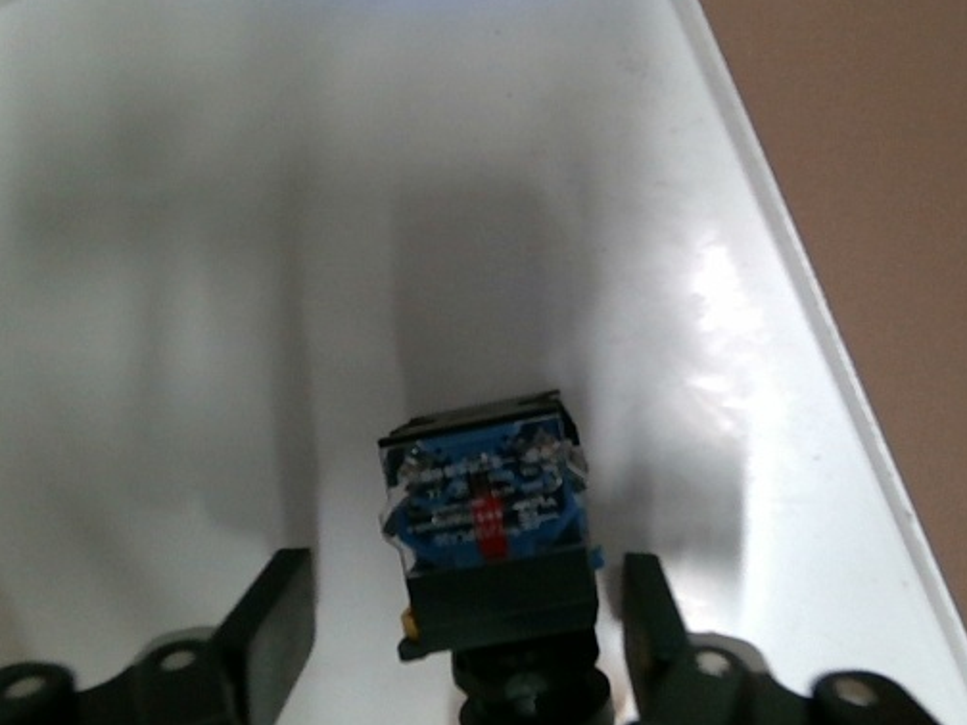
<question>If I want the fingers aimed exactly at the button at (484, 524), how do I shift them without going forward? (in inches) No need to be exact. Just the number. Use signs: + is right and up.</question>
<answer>[0, 1]</answer>
